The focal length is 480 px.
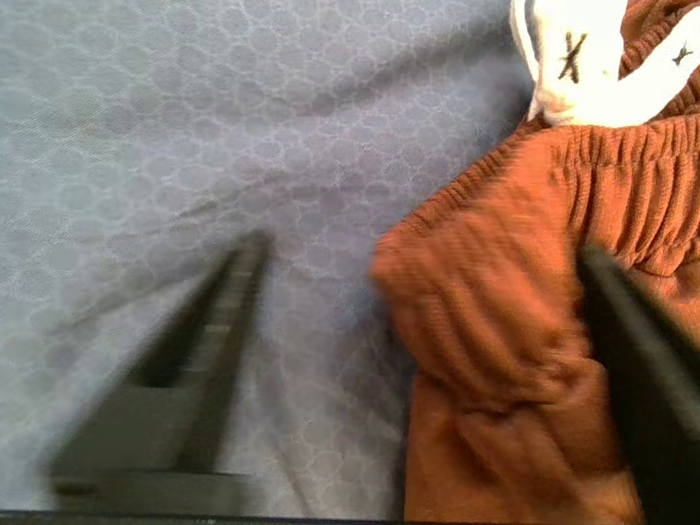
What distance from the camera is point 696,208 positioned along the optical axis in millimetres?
115

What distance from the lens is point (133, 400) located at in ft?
0.247

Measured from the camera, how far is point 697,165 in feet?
0.381

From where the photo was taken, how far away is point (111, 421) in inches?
2.84

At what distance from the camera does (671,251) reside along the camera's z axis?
120 mm

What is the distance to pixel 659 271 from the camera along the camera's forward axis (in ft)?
0.395
